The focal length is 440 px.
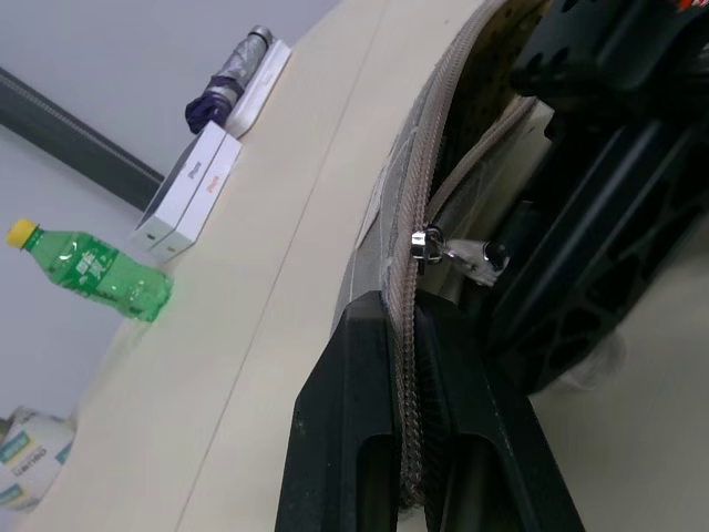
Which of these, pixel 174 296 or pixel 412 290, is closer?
pixel 412 290

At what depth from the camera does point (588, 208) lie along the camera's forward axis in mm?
88

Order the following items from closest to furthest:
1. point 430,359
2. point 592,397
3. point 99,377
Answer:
1. point 430,359
2. point 592,397
3. point 99,377

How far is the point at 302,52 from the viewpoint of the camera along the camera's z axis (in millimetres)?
654

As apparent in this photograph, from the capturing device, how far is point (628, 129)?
0.086 m

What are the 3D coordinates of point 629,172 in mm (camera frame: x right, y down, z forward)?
(54, -19, 85)

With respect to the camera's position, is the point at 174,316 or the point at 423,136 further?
the point at 174,316

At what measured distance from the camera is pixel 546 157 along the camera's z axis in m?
0.106

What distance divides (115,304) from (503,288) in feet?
1.504

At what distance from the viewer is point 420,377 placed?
7.2cm

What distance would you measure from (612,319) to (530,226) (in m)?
0.027

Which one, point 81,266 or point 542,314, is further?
point 81,266

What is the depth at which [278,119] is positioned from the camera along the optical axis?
54.3cm

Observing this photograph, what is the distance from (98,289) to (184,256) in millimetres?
106

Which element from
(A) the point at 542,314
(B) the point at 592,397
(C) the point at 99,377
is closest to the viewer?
(A) the point at 542,314

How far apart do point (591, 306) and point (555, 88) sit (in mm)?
48

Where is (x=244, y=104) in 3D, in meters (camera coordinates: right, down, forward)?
(-0.154, -0.235, 0.622)

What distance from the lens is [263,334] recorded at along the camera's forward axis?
11.22 inches

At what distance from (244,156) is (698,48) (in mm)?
540

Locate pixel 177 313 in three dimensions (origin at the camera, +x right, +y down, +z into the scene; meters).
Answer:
(-0.174, 0.043, 0.437)

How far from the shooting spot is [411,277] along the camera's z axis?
0.085 meters

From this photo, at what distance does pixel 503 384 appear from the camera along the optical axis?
6.6 centimetres

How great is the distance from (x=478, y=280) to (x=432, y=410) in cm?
4.4
